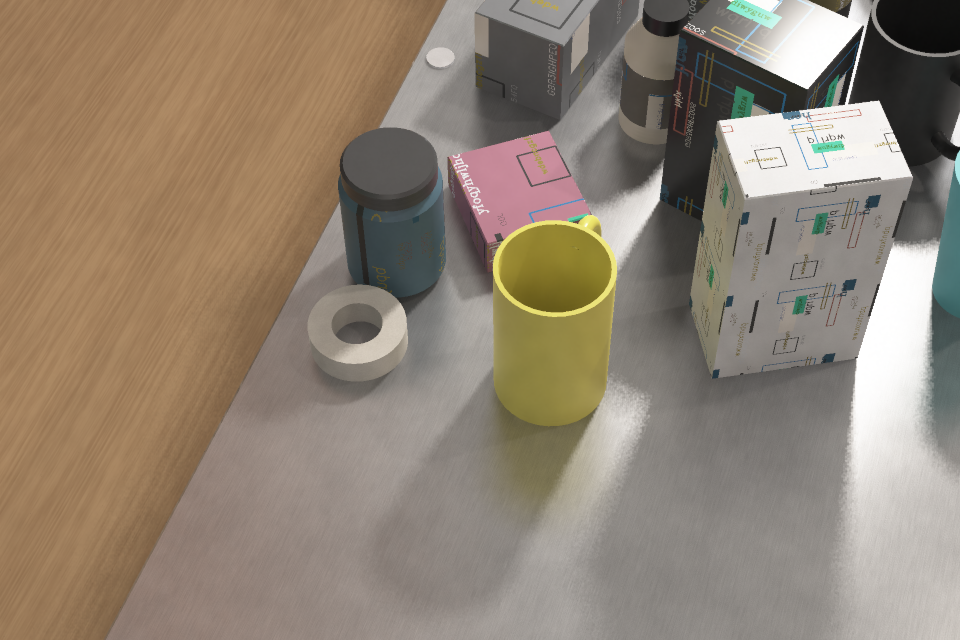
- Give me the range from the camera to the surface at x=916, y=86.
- 102.6 cm.
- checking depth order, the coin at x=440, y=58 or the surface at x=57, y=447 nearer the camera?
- The coin at x=440, y=58.
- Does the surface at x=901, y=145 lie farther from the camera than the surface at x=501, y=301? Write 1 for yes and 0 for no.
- 1
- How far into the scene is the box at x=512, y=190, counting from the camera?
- 103.7 cm.
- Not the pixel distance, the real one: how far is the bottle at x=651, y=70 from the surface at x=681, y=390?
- 22.0 cm.
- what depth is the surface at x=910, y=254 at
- 103.9 cm.
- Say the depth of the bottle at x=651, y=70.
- 104.7 cm.
